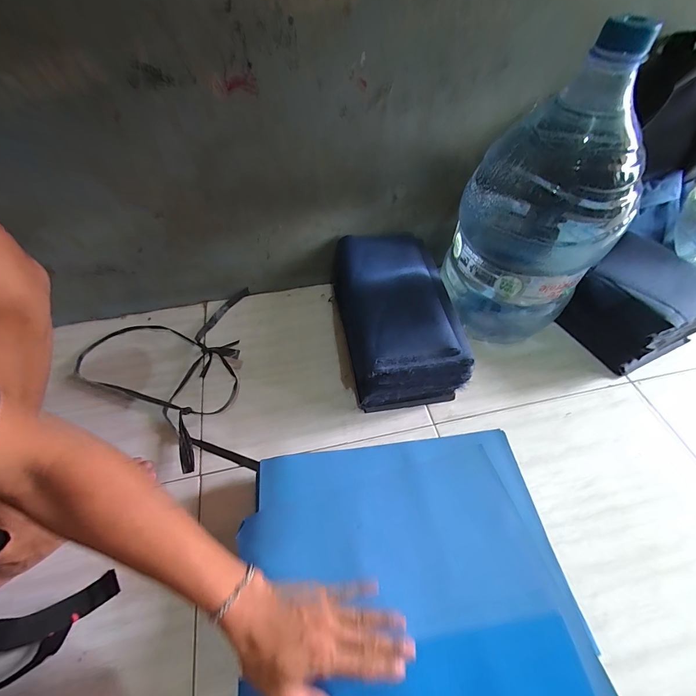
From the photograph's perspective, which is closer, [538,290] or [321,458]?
[321,458]

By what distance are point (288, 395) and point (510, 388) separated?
1.368 feet

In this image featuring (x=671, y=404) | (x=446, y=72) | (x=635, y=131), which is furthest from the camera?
(x=671, y=404)

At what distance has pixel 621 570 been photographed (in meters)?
0.47

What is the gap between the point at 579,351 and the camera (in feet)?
2.25

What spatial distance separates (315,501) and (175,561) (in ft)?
0.63

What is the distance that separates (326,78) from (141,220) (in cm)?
38.9

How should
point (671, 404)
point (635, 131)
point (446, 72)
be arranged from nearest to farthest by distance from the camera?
point (635, 131) < point (446, 72) < point (671, 404)

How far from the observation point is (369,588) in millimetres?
372

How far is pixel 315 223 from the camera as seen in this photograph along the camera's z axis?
65.9cm

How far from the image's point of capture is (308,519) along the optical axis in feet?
1.46

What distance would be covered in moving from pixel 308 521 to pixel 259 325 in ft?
1.36

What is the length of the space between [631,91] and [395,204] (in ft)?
1.18

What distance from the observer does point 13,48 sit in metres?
0.40

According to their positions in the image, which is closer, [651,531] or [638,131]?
[638,131]

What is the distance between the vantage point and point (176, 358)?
0.66 metres

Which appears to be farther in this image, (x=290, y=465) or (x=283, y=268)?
(x=283, y=268)

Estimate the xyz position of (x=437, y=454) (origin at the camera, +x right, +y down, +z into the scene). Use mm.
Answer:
(127, 153, 480)

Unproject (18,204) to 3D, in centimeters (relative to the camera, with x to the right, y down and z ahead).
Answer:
(-53.4, -23.2, 52.6)

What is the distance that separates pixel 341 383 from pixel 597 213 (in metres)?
0.46

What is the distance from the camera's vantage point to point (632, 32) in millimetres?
362

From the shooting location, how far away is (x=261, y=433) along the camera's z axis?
575mm

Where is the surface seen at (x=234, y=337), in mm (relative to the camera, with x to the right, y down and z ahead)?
(-239, -22, 689)
